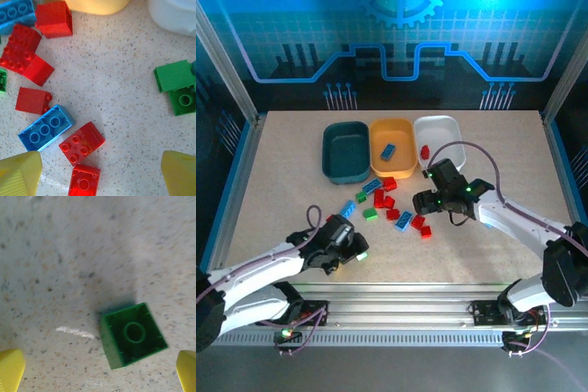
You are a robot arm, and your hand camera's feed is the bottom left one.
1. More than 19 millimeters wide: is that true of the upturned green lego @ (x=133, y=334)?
Yes.
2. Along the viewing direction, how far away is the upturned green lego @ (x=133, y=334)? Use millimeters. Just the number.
106
